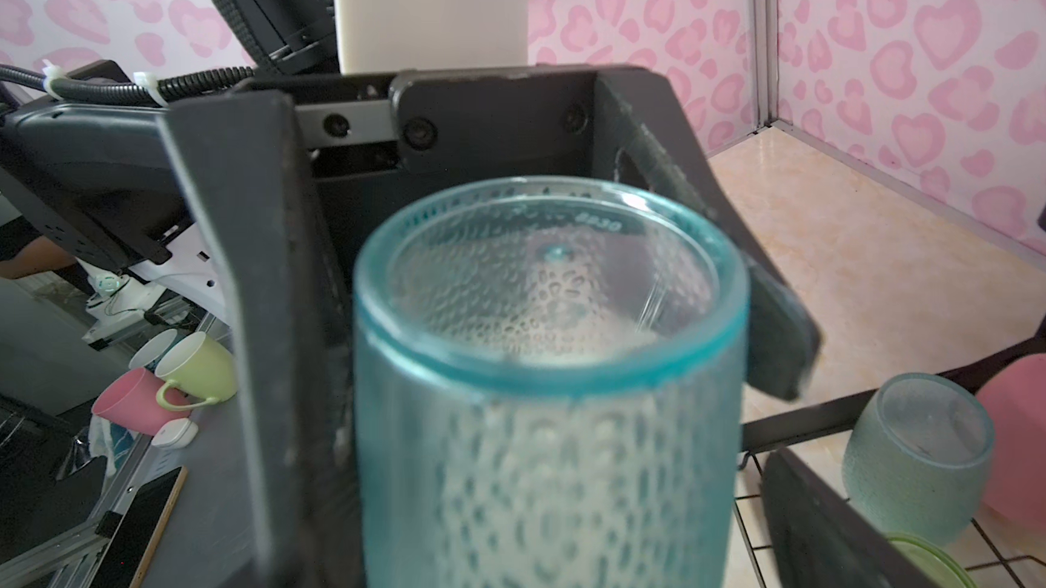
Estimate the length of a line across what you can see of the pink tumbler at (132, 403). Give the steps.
Actual span ≈ 11.0 cm
Edges: (114, 382), (157, 431)
Apparent span = √((157 - 114)² + (431 - 382)²) = 65 px
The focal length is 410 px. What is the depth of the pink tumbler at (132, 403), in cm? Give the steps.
Distance = focal length · actual span / apparent span = 410 · 11.0 / 65 = 69.4 cm
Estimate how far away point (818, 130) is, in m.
0.712
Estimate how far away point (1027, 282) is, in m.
0.424
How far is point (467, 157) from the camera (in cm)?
10.4
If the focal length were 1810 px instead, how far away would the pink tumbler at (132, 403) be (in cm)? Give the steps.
Distance = focal length · actual span / apparent span = 1810 · 11.0 / 65 = 306.3 cm
